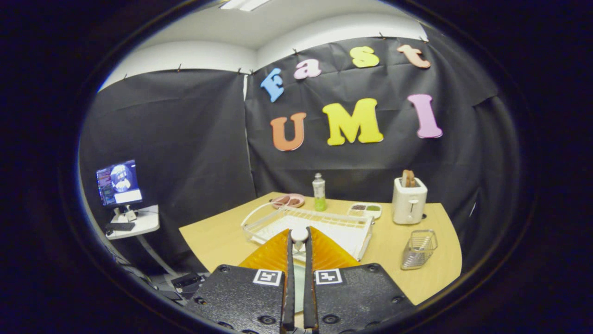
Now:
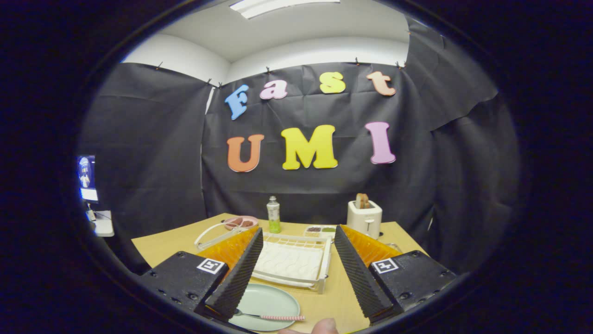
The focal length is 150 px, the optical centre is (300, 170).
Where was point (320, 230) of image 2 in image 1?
[365, 209]
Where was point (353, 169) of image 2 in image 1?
[400, 143]
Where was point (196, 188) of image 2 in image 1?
[244, 170]
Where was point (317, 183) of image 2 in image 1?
[364, 157]
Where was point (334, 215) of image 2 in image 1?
[383, 190]
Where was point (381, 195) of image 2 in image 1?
[426, 172]
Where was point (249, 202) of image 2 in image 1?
[297, 179]
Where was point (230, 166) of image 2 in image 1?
[276, 146]
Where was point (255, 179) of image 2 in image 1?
[301, 157]
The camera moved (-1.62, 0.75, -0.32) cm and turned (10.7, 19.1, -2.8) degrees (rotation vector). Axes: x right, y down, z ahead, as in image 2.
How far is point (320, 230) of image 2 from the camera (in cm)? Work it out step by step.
In image 1: (365, 209)
Lens distortion: too large to triangulate
Estimated depth ≈ 69.8 cm
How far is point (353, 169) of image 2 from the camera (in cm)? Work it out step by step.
In image 1: (400, 143)
Lens distortion: too large to triangulate
Estimated depth ≈ 87.1 cm
